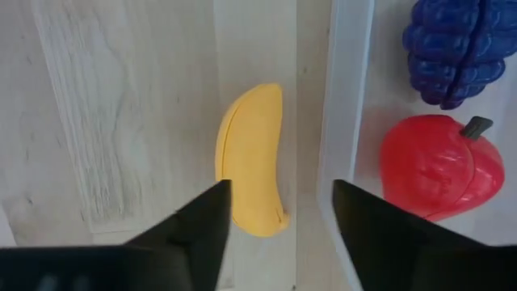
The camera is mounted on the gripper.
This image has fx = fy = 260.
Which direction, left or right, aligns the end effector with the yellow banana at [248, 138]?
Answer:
Left
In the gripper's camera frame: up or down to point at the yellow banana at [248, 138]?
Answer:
Up
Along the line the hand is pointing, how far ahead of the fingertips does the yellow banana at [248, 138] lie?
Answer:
3.4 centimetres
